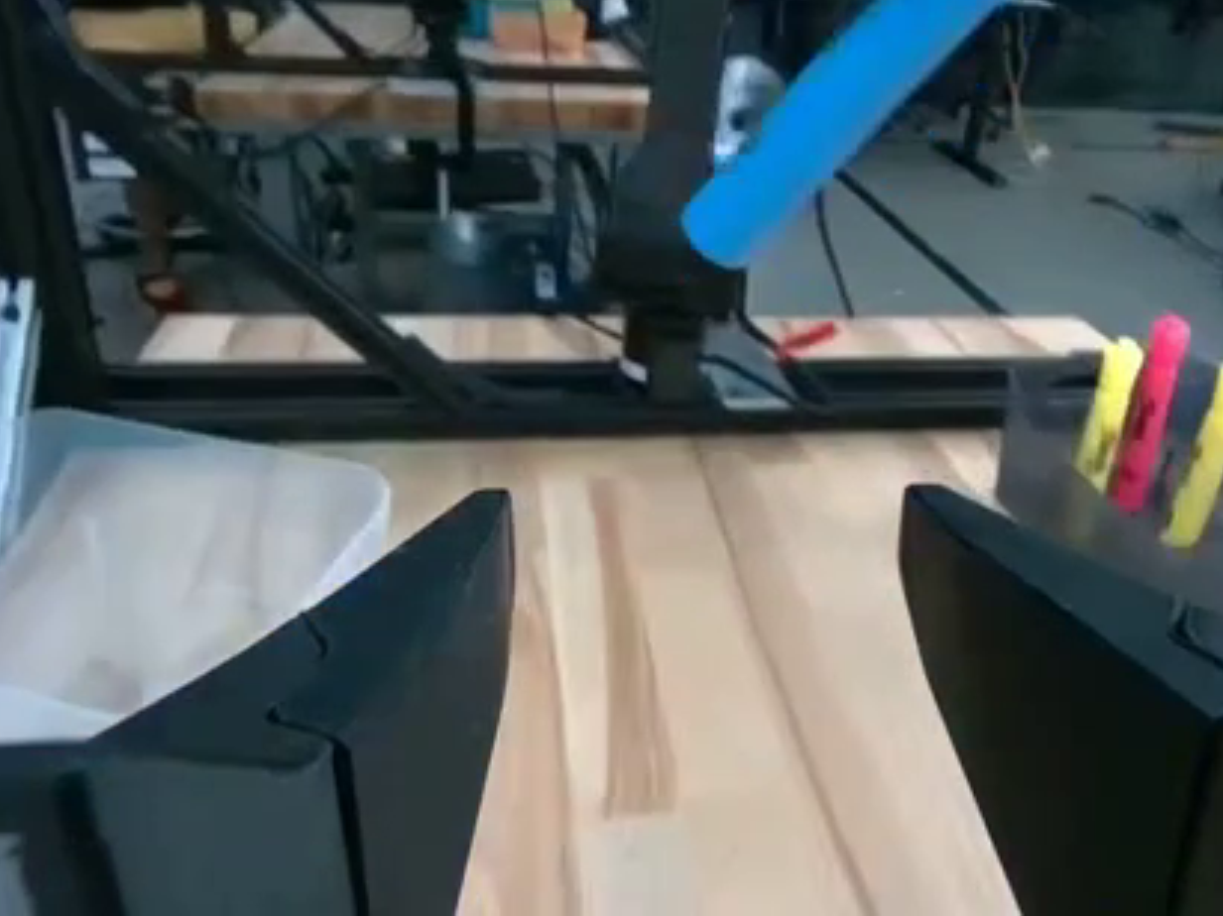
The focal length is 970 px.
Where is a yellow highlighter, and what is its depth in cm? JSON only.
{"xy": [1123, 361], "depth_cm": 50.6}
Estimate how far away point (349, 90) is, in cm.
149.2
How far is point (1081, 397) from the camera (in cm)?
59.1
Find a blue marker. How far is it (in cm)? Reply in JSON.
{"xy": [935, 7], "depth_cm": 16.0}
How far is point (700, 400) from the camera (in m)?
0.63
